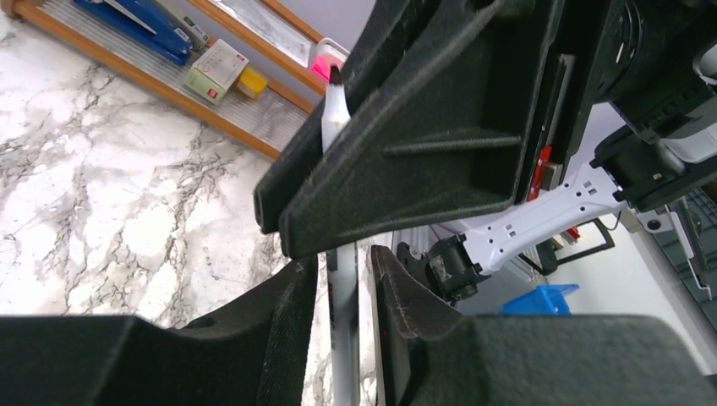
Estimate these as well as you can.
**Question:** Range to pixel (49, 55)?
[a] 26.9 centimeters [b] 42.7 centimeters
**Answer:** b

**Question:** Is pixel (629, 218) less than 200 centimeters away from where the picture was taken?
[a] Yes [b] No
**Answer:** a

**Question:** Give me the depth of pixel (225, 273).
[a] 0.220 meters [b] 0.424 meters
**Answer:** b

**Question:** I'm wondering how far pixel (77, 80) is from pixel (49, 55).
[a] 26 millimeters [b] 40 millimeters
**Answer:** b

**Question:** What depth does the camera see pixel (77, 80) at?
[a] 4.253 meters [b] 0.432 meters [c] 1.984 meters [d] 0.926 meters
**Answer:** b

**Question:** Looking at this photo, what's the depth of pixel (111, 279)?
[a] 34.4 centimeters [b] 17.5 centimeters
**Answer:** a

